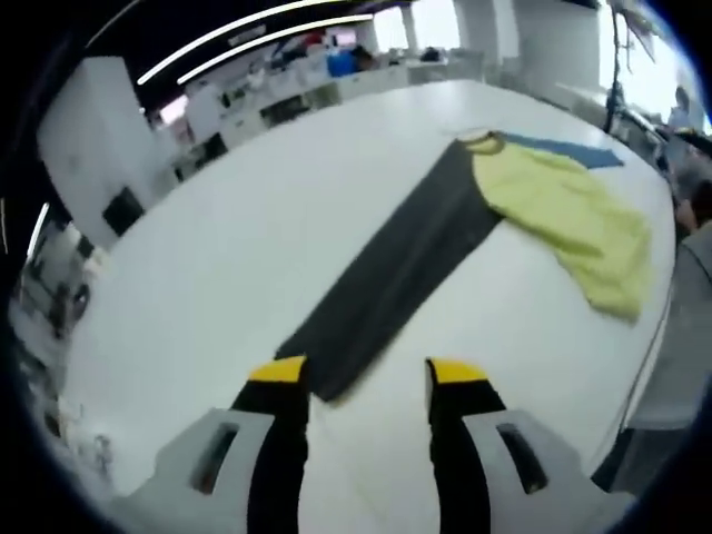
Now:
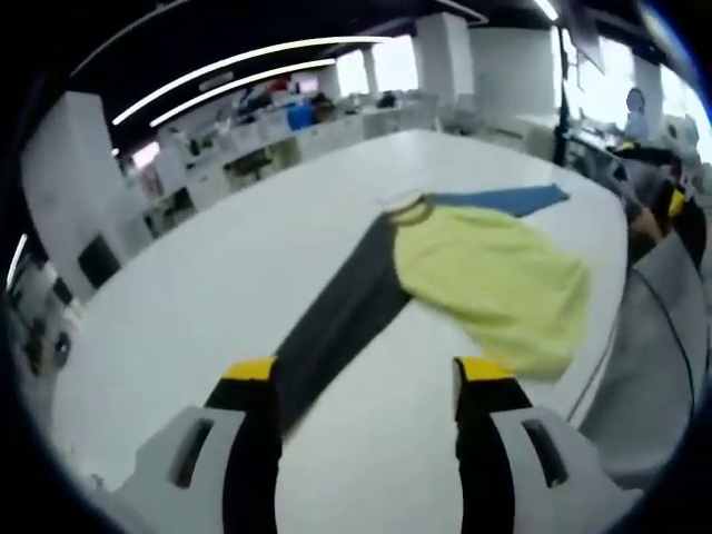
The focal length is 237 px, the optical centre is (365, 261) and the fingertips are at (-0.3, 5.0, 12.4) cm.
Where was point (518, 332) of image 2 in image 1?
[605, 267]
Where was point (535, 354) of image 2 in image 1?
[619, 292]
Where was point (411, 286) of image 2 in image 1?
[500, 206]
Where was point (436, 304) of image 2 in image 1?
[527, 227]
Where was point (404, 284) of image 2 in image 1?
[492, 204]
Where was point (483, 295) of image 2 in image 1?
[571, 225]
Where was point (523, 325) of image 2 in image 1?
[608, 262]
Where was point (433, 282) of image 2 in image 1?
[521, 206]
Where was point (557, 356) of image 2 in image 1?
[633, 300]
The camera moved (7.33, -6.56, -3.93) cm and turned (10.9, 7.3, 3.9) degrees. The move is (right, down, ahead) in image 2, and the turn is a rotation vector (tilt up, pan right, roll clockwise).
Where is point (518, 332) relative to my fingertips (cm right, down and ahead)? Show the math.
Same point in image 1: (605, 267)
Lens distortion: too large to triangulate
Depth ≈ 24.6 cm
Right of the camera ≈ 19.6 cm
Down from the camera ≈ 9.0 cm
Offset = (right, down, depth) - fingertips = (19.6, 9.0, 24.6) - (-0.3, 5.0, 12.4) = (19.9, 4.0, 12.2) cm
Between the fingers? no
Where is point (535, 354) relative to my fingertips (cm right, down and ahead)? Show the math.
Same point in image 1: (619, 292)
Lens distortion: too large to triangulate
Depth ≈ 21.4 cm
Right of the camera ≈ 20.5 cm
Down from the camera ≈ 11.2 cm
Offset = (right, down, depth) - fingertips = (20.5, 11.2, 21.4) - (-0.3, 5.0, 12.4) = (20.8, 6.2, 9.0) cm
Between the fingers? no
